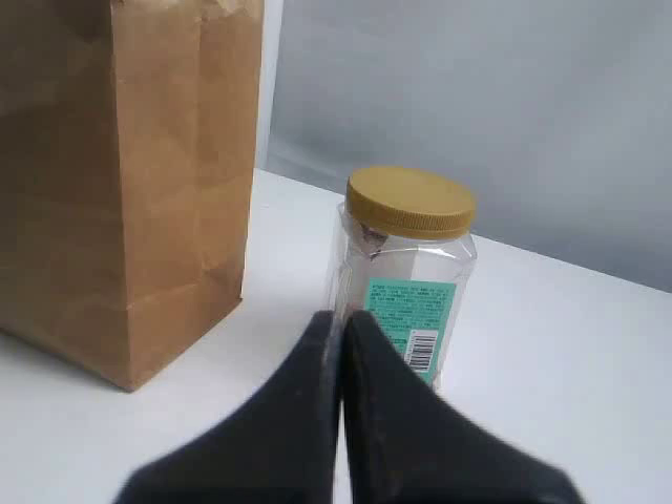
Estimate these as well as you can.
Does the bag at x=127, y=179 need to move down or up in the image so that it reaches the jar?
Down

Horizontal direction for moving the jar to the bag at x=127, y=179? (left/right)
Left

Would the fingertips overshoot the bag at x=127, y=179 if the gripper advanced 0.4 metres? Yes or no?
Yes

